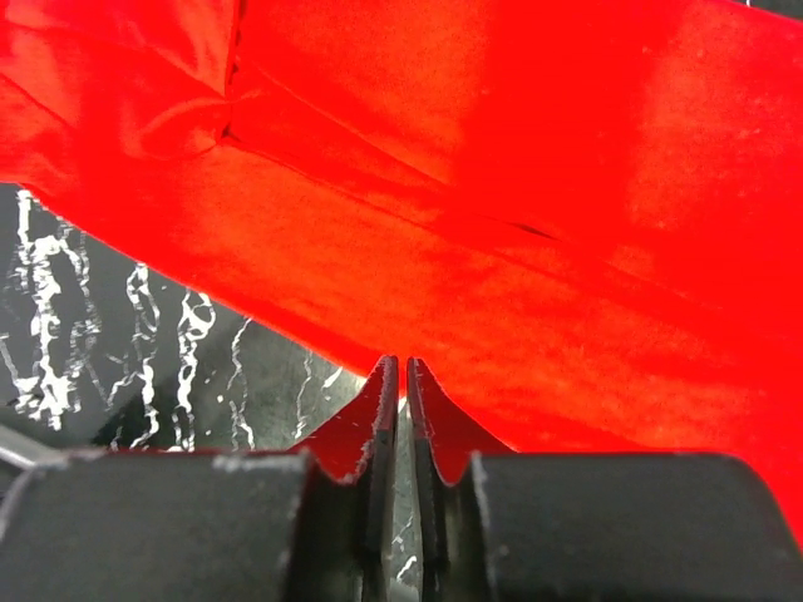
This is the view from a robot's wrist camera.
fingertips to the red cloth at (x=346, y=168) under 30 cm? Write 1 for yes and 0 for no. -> 1
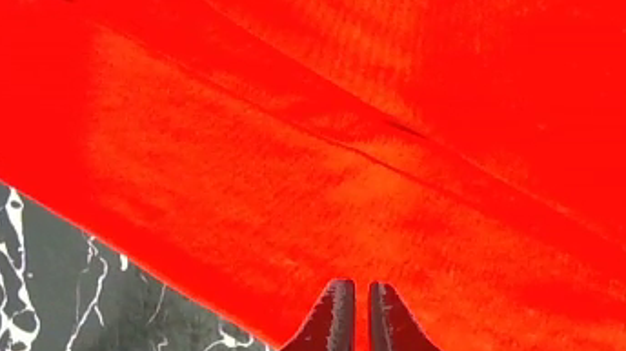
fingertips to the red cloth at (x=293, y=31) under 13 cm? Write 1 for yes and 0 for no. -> 0
